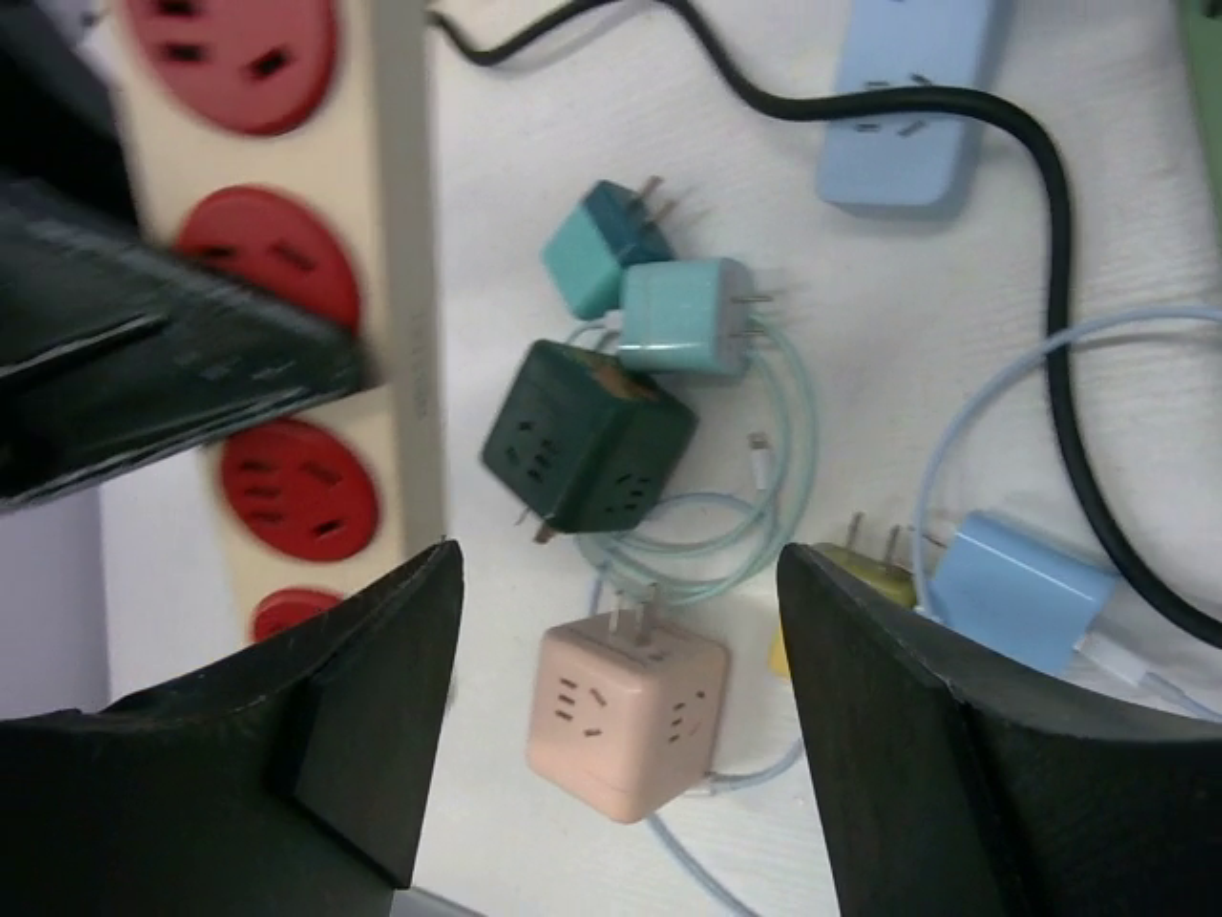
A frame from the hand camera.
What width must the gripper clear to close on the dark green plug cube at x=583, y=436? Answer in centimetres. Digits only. 7.2
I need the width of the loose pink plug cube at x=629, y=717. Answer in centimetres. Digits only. 7.4
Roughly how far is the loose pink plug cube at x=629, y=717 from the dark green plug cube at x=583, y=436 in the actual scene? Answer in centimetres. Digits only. 9.9
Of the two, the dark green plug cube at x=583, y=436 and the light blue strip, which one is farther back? dark green plug cube
